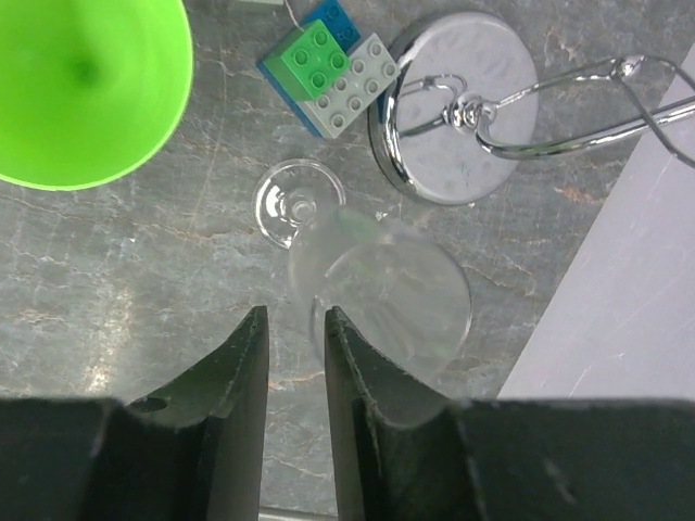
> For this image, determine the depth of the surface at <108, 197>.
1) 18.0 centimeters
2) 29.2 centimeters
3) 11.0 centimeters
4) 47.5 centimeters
2) 29.2 centimeters
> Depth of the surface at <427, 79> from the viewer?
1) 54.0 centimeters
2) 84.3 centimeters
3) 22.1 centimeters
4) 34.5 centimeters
4) 34.5 centimeters
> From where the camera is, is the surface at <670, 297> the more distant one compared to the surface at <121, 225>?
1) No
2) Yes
2) Yes
